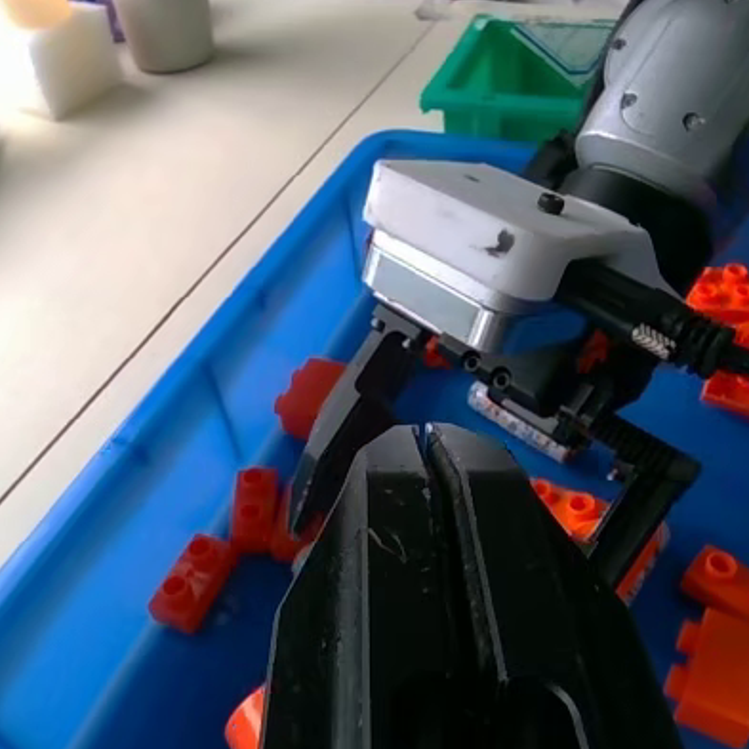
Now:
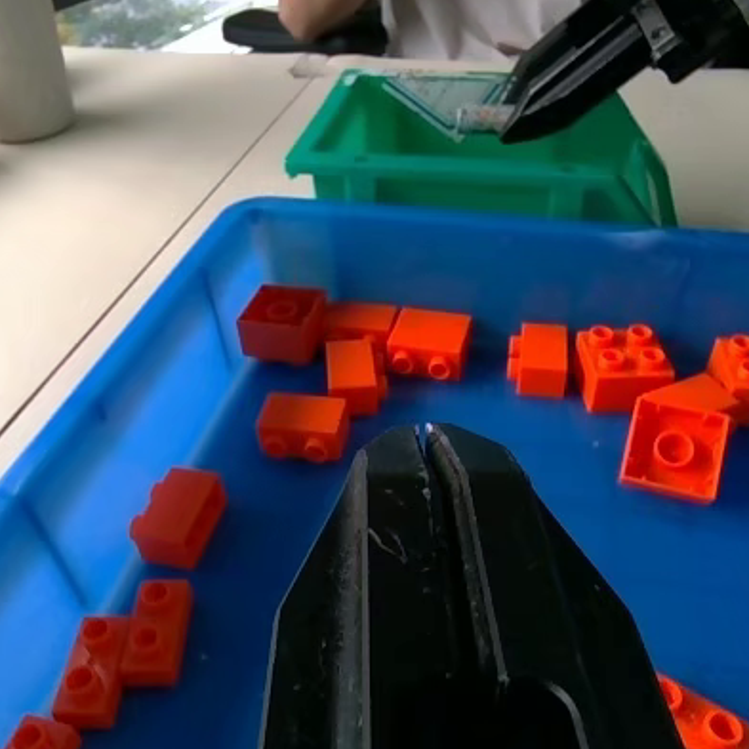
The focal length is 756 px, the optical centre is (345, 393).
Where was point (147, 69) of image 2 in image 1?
[280, 8]
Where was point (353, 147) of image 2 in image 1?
[481, 86]
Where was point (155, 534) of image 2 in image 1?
[293, 413]
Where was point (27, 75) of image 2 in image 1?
[177, 9]
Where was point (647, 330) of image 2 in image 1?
[742, 269]
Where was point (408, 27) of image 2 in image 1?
out of view
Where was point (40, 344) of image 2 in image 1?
[191, 252]
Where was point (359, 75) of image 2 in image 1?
[489, 20]
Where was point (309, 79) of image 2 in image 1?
[434, 21]
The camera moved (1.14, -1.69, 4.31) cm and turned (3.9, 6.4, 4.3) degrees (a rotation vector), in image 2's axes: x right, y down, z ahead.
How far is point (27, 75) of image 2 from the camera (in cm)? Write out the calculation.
In image 1: (177, 9)
Lens distortion: small
With the camera's turn undone = (177, 9) rotated by (-3.9, -6.4, -4.3) degrees = (66, 77)
Disparity in x = 66 - 27 = 39 px
Pixels from centre = 66 - 345 = -279 px
Depth = (focal length · move right - pixels from centre · move ahead) / disparity = (756 · 1.14 - (-279) · 4.31) / 39 = (861.84 - (-1202.49)) / 39 = 2064.33 / 39 = 52.9 cm
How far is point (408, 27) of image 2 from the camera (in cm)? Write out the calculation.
In image 1: out of view, so can't triangulate
Depth ≈ 87.5 cm
